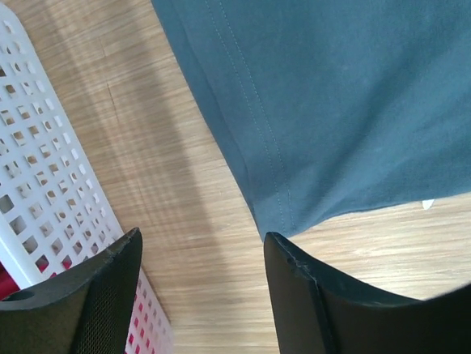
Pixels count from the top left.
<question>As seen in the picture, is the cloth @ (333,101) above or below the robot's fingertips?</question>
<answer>above</answer>
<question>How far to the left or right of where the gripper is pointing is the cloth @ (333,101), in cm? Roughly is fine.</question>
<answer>7 to the right</answer>
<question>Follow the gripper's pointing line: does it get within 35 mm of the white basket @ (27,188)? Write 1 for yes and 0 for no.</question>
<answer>0</answer>
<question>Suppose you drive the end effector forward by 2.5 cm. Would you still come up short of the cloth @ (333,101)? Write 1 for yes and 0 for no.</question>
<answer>1</answer>
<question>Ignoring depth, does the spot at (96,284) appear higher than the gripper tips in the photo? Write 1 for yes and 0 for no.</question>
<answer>0</answer>
